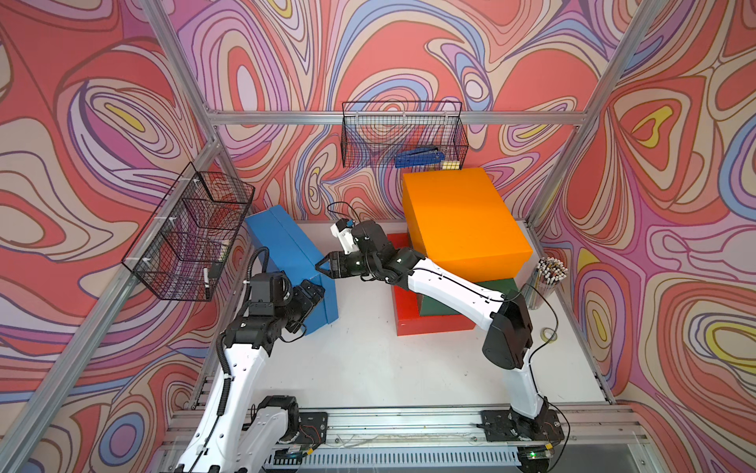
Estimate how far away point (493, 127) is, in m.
0.968
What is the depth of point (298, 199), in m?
1.187
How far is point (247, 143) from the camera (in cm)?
98.8
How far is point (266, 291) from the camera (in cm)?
56.9
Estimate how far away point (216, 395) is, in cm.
44.2
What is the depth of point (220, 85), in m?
0.850
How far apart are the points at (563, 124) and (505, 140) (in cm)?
17.9
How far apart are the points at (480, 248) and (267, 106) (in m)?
0.772
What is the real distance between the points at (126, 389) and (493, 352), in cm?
78.0
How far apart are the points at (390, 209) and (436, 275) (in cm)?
70.3
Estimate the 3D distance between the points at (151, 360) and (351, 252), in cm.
55.7
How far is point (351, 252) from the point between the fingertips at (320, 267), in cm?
11.2
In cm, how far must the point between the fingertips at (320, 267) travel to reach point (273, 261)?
12.6
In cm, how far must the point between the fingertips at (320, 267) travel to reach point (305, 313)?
13.8
